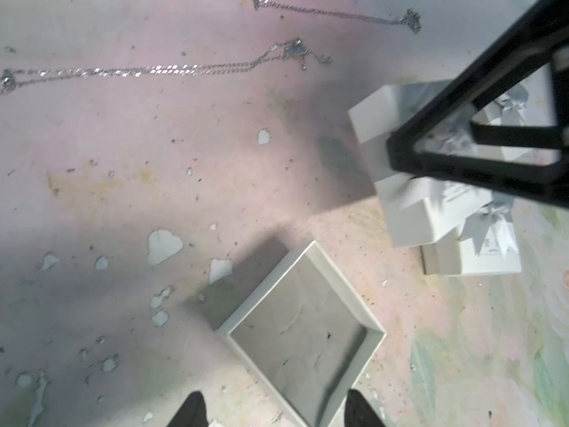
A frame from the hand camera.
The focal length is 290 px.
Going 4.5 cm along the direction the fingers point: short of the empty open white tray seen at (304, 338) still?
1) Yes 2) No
1
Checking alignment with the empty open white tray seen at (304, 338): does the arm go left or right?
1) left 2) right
2
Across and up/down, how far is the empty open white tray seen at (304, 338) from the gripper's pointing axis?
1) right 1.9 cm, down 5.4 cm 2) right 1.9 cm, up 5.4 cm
1
